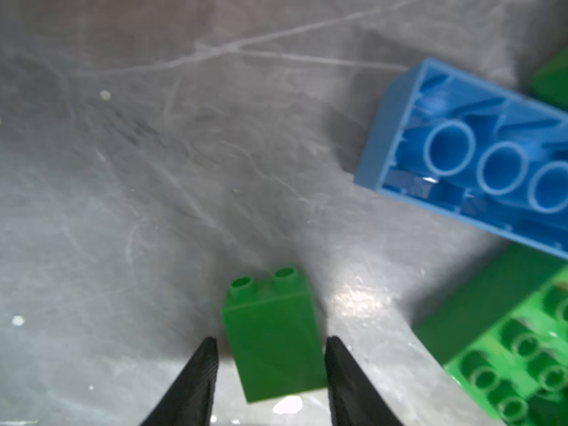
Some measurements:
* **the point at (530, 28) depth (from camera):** 8.0 cm
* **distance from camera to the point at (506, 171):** 7.2 cm
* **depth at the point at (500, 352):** 8.4 cm
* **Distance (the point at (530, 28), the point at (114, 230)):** 15.5 cm
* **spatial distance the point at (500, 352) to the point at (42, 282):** 17.1 cm
